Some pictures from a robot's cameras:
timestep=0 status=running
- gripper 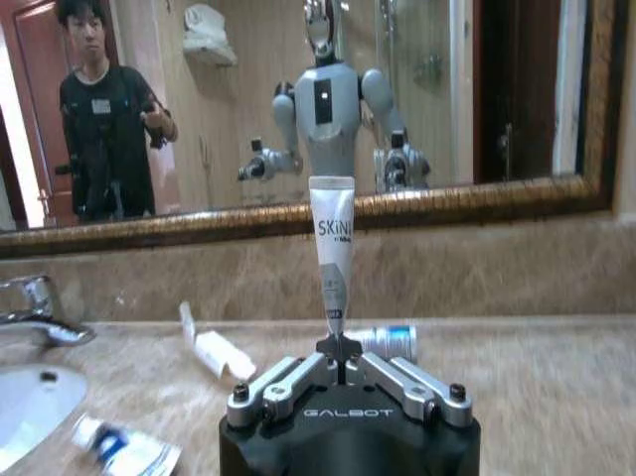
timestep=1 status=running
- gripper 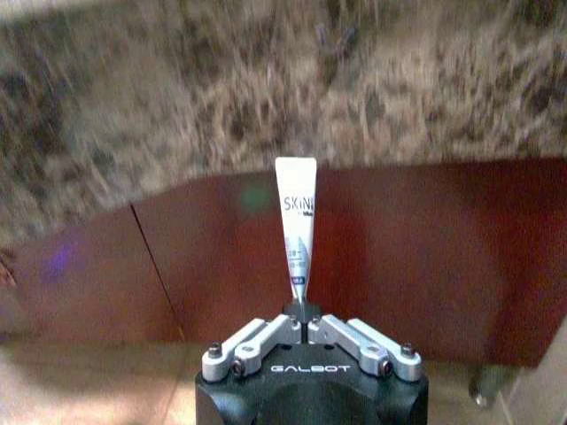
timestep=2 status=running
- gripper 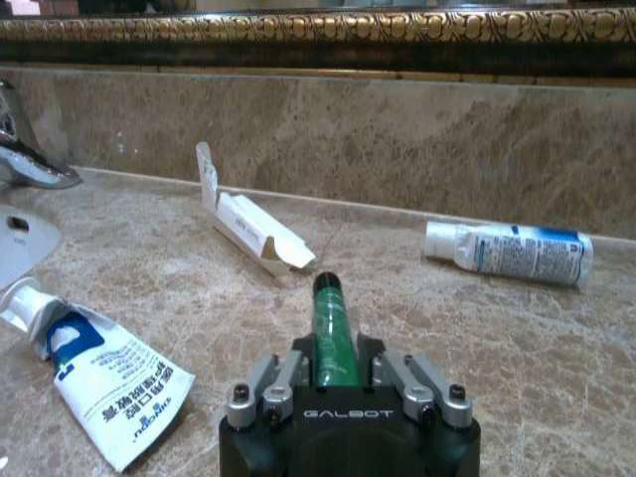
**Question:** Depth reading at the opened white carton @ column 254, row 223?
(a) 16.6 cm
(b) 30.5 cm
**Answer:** b

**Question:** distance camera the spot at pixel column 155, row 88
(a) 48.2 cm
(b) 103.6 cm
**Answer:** a

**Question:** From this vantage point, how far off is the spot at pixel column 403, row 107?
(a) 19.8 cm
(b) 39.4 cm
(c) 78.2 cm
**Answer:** b

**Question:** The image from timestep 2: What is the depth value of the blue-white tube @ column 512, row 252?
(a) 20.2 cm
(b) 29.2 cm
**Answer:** b

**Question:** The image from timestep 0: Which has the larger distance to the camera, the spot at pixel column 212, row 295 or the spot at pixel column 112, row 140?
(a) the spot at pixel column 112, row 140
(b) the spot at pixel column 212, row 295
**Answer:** a

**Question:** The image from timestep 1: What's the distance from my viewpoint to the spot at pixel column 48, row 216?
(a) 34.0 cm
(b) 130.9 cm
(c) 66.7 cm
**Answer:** a

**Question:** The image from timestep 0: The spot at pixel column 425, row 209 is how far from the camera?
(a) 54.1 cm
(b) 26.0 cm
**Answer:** a

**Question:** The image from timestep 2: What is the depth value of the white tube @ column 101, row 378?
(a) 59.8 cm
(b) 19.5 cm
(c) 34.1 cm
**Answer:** b

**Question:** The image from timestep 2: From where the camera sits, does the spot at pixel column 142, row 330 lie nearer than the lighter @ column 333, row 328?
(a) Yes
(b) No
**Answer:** b

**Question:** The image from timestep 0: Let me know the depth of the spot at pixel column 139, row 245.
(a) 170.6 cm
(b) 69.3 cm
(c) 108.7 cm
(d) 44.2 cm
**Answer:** b

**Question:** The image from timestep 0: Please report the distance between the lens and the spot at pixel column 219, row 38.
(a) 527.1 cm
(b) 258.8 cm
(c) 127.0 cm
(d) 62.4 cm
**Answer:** b

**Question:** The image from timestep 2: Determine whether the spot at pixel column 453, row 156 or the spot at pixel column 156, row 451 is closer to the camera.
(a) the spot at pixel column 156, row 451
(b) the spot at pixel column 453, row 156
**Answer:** a

